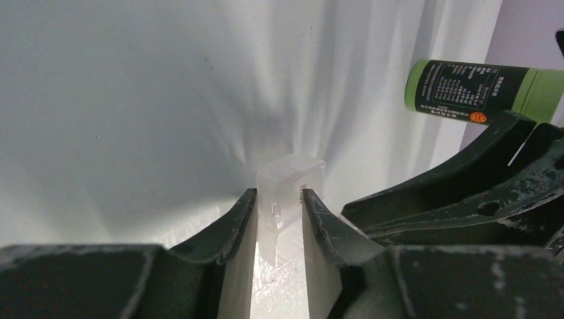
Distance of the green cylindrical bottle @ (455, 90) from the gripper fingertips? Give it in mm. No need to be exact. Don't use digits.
One hundred eighty-four millimetres.

